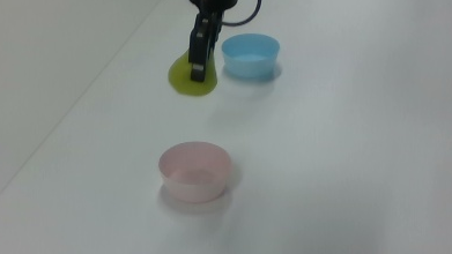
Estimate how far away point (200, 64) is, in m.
1.027
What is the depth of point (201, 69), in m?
1.057
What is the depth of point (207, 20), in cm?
100.1
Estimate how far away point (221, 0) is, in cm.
98.1
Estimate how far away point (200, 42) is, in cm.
99.2
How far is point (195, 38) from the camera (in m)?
0.990
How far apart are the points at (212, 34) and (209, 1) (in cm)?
5.9
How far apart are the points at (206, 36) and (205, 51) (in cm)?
2.5
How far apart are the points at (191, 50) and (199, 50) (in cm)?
1.2
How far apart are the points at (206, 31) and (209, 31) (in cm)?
0.8
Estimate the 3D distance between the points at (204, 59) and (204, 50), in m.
0.018
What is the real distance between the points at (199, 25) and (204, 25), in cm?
0.9
